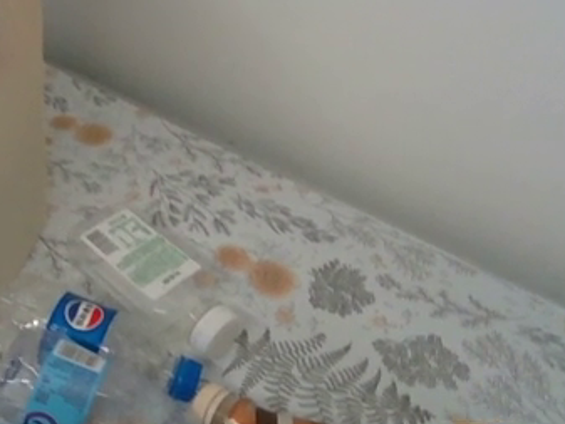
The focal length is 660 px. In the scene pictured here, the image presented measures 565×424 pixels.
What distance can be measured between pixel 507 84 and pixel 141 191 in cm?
34.1

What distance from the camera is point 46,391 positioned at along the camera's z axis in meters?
0.39

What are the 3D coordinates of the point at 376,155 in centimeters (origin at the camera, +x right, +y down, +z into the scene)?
(9.2, -5.7, 68.7)

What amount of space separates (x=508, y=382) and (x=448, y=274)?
11.3 cm

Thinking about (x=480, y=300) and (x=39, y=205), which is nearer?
(x=39, y=205)

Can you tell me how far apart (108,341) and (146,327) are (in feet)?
0.14

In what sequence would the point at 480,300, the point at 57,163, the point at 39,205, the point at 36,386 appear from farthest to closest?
the point at 57,163, the point at 480,300, the point at 39,205, the point at 36,386

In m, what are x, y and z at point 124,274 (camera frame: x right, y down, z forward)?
(-0.124, 0.049, 0.507)

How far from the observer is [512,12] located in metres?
0.55

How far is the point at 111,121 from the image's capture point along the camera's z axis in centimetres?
71.6

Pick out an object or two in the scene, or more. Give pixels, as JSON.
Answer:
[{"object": "clear plastic bottle", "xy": [134, 258]}]

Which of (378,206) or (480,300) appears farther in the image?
(378,206)

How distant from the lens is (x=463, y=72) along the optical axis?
23.54 inches

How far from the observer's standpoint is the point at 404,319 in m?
0.57

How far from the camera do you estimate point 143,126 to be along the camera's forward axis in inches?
28.21

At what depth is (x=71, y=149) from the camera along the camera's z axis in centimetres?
67.0

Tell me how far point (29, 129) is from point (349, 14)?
0.31 meters

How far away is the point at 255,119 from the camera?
2.428ft
